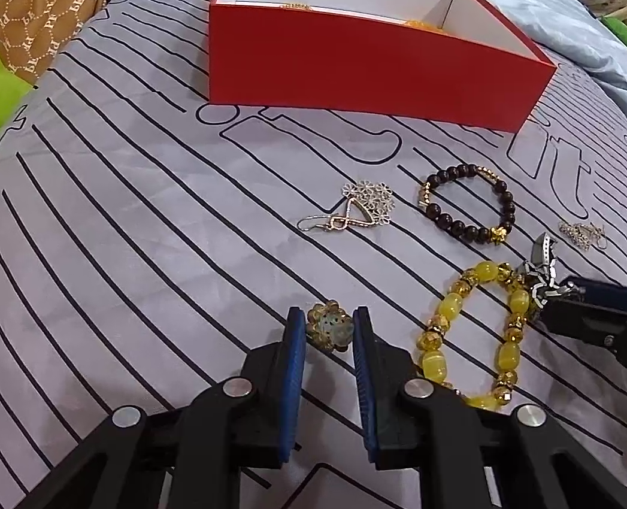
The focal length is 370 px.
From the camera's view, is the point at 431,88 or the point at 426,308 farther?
the point at 431,88

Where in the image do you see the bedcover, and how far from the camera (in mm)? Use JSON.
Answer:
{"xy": [117, 251], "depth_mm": 145}

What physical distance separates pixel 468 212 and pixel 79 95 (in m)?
0.25

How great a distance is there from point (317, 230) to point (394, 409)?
0.10 m

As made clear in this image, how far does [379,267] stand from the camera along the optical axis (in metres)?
0.17

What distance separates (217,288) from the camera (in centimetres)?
14.7

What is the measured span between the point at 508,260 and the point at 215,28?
0.20 m

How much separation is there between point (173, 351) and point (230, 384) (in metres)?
0.06

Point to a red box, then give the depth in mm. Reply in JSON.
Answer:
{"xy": [362, 78], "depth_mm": 195}

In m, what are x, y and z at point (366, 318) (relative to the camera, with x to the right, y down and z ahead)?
(0.017, 0.020, 0.114)

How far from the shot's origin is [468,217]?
191 millimetres

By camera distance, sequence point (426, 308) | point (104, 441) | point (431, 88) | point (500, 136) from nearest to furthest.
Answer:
point (104, 441), point (426, 308), point (431, 88), point (500, 136)

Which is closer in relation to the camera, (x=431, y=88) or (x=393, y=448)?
(x=393, y=448)

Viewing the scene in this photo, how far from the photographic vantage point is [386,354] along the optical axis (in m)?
0.10

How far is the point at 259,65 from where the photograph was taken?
182 mm

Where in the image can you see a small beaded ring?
(327, 326)

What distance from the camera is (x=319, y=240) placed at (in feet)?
0.55

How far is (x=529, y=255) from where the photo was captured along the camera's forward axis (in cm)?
18.6

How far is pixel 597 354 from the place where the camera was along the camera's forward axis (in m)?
0.16

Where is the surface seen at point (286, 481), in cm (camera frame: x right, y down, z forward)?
(-1.0, 8.2, 11.4)
